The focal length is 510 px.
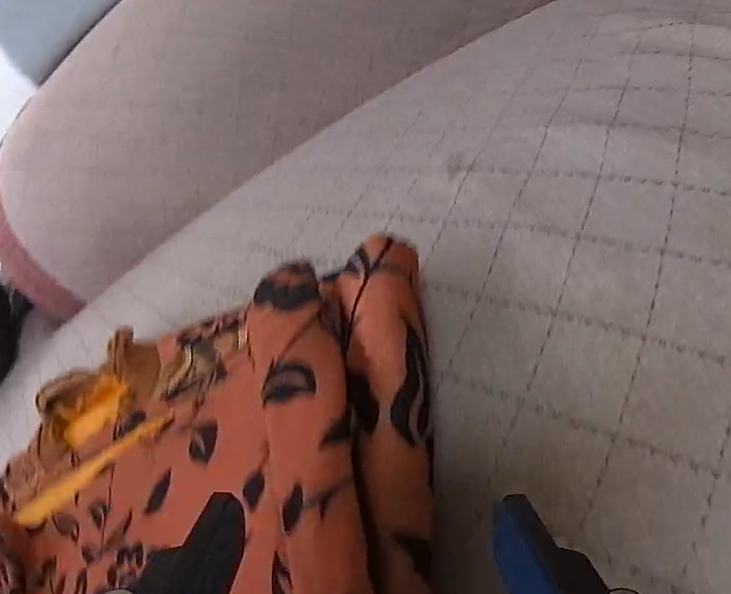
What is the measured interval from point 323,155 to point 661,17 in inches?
10.06

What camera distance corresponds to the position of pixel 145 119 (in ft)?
1.361

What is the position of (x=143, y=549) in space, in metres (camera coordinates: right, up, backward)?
(-0.102, -0.112, -0.195)

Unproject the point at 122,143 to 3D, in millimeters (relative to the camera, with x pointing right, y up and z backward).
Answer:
(-225, 150, -426)

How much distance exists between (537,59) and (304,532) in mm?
298

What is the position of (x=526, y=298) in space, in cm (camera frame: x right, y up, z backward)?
(6.1, 0.0, -18.5)

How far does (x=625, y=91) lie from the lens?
0.226 metres

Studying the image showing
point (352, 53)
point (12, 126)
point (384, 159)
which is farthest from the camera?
point (12, 126)

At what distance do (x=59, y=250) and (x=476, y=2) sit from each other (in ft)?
1.555

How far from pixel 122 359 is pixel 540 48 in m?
0.339

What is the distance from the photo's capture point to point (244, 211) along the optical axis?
0.371 metres

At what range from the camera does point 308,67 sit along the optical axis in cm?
39.1

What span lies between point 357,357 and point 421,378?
0.022m

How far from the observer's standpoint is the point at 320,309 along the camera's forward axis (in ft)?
0.576

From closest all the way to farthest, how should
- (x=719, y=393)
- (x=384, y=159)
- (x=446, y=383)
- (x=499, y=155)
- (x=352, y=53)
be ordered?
1. (x=719, y=393)
2. (x=446, y=383)
3. (x=499, y=155)
4. (x=384, y=159)
5. (x=352, y=53)

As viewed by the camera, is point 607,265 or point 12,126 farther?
point 12,126

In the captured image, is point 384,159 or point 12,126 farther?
point 12,126

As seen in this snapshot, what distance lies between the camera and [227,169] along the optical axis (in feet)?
1.440

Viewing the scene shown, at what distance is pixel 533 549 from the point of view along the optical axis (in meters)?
0.085

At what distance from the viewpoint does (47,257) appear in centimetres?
48.7

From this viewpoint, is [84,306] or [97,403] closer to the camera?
[97,403]

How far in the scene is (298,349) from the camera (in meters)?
0.161

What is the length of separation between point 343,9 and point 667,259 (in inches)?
12.74
